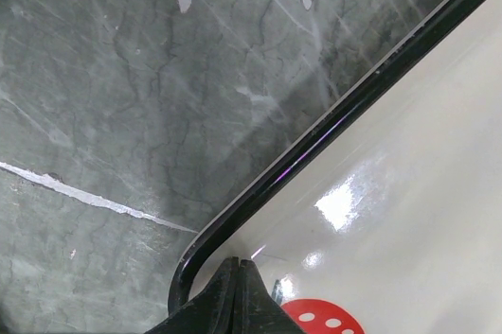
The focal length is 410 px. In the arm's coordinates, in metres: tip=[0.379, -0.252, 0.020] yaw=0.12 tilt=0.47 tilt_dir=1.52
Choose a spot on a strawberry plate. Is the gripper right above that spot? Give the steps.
Strawberry plate: at (446, 227)
Going straight down, the gripper lands at: (240, 259)
Gap right in the image ≈ 0.079 m
Gap up in the image ≈ 0.012 m
Image right, in the arm's axes = (cos(yaw), sin(yaw)) = (cos(0.12), sin(0.12)) = (0.993, 0.120)
Image up, in the arm's axes = (-sin(yaw), cos(yaw)) = (-0.120, 0.993)
Move = gap right × image right + gap up × image up = 0.079 × (0.993, 0.120) + 0.012 × (-0.120, 0.993) = (0.077, 0.021) m
Target = tip + move = (0.379, -0.252) + (0.077, 0.021) = (0.456, -0.231) m
Length of the move = √(0.077² + 0.021²) = 0.080 m
Lined up (within 0.02 m)? 0.080 ≥ 0.02, so no
